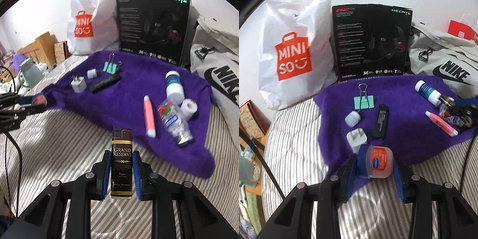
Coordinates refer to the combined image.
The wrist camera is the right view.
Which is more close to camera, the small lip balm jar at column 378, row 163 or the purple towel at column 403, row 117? The small lip balm jar.
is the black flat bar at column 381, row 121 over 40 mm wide No.
